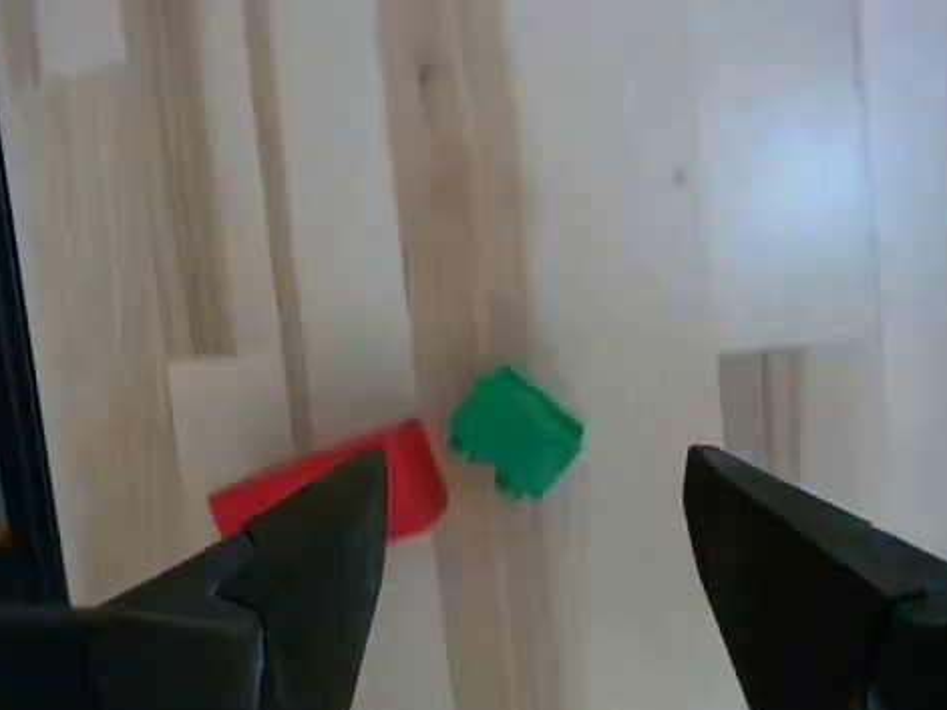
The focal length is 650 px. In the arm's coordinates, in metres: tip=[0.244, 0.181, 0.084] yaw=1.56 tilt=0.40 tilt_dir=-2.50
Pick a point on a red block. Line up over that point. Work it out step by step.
Red block: pixel (419, 499)
Where the gripper would land: (570, 427)
Error right in the picture ≈ -0.043 m
Error up in the picture ≈ -0.022 m
Picture right, in the arm's axes = (cos(yaw), sin(yaw)) = (cos(1.56), sin(1.56)) = (0.011, 1.000)
Picture up, in the arm's axes = (-sin(yaw), cos(yaw)) = (-1.000, 0.011)
Move = error right × picture right + error up × picture up = -0.043 × (0.011, 1.000) + (-0.022) × (-1.000, 0.011) = (0.022, -0.043) m
Goal = tip + move = (0.244, 0.181) + (0.022, -0.043) = (0.266, 0.138) m
Length of the move = √(0.022² + (-0.043)²) = 0.048 m
Lined up before the move (within 0.02 m)? 0.048 ≥ 0.02, so no
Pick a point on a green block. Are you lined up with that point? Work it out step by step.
Green block: pixel (513, 431)
Where the gripper would land: (570, 427)
Error right in the picture ≈ -0.015 m
Error up in the picture ≈ -0.001 m
Picture right, in the arm's axes = (cos(yaw), sin(yaw)) = (cos(1.56), sin(1.56)) = (0.011, 1.000)
Picture up, in the arm's axes = (-sin(yaw), cos(yaw)) = (-1.000, 0.011)
Move = error right × picture right + error up × picture up = -0.015 × (0.011, 1.000) + (-0.001) × (-1.000, 0.011) = (0.001, -0.015) m
Goal = tip + move = (0.244, 0.181) + (0.001, -0.015) = (0.245, 0.166) m
Length of the move = √(0.001² + (-0.015)²) = 0.015 m
Lined up (within 0.02 m)? 0.015 < 0.02, so yes
